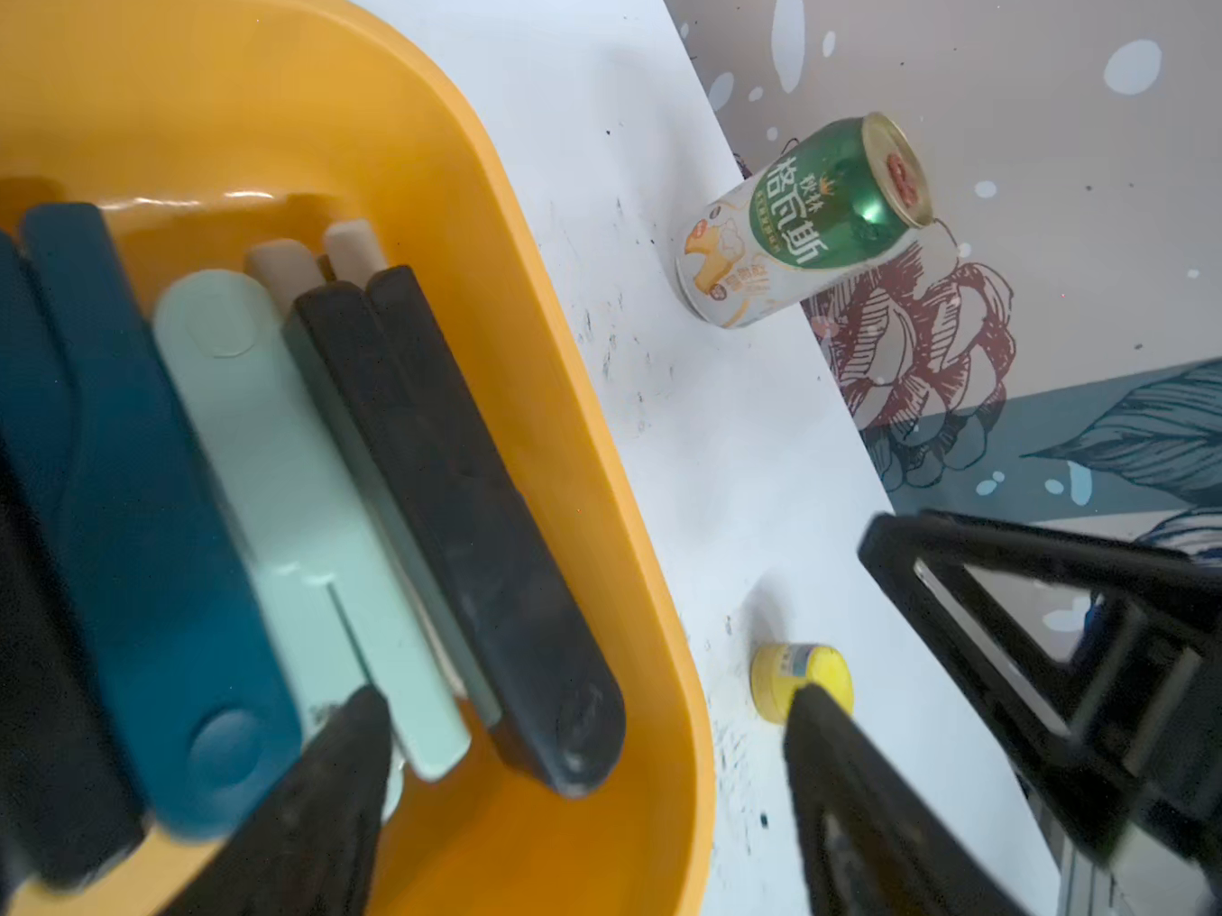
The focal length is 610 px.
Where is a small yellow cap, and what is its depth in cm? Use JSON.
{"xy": [781, 663], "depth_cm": 28.1}
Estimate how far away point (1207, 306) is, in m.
0.32
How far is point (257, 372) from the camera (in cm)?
15.9
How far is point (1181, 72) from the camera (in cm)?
30.4
